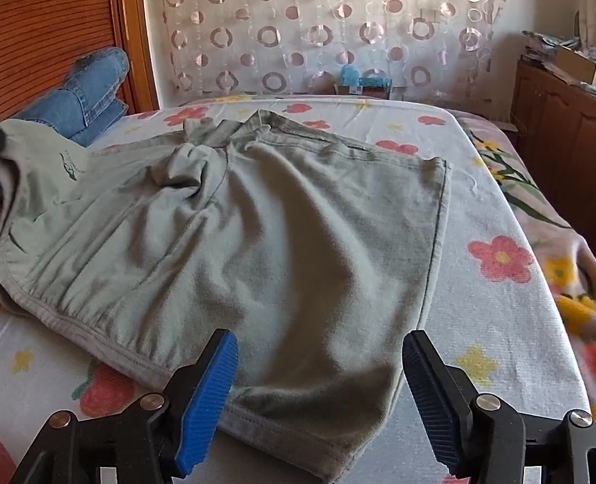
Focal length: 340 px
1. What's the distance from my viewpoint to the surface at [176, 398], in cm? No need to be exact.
About 8 cm from the camera.
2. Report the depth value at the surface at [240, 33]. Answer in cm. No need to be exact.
175 cm from the camera.
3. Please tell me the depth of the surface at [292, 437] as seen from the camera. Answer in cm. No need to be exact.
12 cm.
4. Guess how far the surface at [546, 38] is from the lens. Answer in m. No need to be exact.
It's 1.19 m away.
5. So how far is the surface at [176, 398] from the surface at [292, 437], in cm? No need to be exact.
About 6 cm apart.
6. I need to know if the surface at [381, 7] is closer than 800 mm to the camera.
No.
